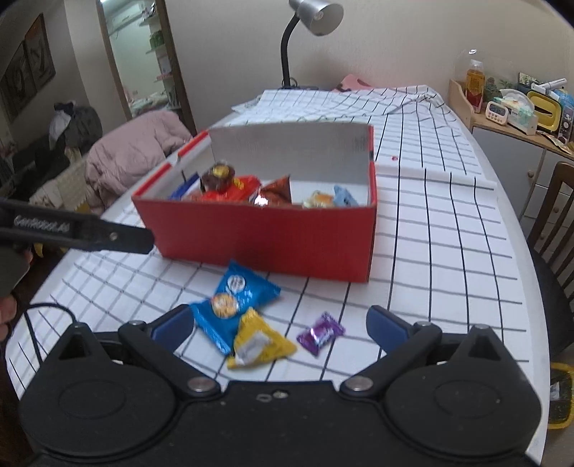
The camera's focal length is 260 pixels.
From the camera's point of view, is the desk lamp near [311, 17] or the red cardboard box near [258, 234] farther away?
the desk lamp

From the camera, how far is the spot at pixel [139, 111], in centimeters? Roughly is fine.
291 centimeters

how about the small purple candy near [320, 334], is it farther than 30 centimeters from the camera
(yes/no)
no

